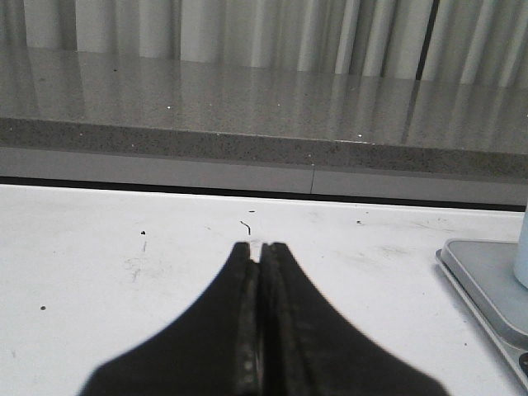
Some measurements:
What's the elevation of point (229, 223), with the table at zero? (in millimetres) ~0 mm
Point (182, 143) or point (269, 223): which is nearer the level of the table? Point (269, 223)
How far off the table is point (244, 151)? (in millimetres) ~70 mm
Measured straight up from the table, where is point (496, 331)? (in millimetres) ~22 mm
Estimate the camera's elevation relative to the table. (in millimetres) ~261 mm
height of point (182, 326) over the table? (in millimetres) ~207 mm
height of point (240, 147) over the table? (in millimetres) ~76 mm
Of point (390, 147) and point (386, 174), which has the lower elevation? Point (386, 174)
